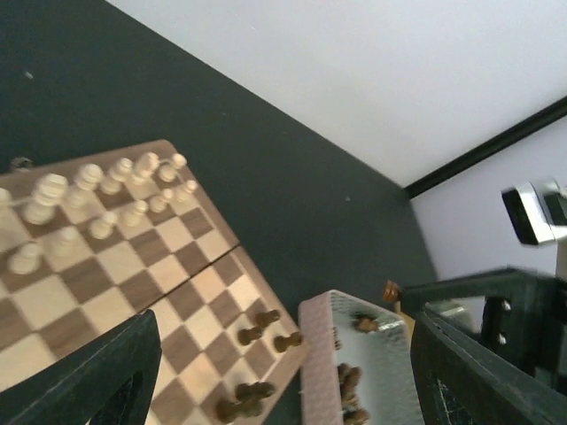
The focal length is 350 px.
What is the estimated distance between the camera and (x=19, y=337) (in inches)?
8.63

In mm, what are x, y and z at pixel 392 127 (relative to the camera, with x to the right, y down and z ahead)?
(245, -197, 785)

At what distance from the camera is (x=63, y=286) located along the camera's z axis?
9.84 inches

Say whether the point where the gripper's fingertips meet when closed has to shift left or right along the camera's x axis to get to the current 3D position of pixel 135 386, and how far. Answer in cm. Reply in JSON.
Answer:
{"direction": "left", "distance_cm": 3.6}

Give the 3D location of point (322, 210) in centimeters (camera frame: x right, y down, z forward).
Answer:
(6.6, -0.8, 59.8)

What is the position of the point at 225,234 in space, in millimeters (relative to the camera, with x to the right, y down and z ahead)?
(-65, 21, 383)

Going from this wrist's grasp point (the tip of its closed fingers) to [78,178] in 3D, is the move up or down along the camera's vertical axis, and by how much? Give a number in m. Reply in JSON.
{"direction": "up", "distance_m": 0.061}

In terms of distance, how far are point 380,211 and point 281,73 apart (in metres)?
0.355

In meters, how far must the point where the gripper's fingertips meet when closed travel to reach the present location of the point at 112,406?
0.045

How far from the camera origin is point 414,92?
2.311 feet

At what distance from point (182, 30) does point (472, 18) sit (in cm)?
48.3

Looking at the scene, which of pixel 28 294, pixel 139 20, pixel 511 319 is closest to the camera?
pixel 511 319

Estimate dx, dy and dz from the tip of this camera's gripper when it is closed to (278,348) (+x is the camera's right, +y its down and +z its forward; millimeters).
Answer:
(-7, 103, 259)

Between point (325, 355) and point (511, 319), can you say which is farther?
point (325, 355)

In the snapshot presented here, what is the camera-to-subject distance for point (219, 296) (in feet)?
1.114

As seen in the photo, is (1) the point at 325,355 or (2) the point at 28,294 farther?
(1) the point at 325,355

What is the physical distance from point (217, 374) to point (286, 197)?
0.296 metres

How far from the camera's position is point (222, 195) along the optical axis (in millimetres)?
445

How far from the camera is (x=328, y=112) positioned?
0.727 meters

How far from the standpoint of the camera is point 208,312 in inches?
12.70

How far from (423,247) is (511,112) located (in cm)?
36.7

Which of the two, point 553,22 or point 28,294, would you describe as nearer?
point 28,294

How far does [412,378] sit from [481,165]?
63.1cm

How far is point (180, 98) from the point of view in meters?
0.477

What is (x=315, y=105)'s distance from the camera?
70.6 cm

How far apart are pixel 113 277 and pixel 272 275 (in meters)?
0.204

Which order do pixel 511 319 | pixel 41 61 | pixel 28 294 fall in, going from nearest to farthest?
pixel 511 319
pixel 28 294
pixel 41 61
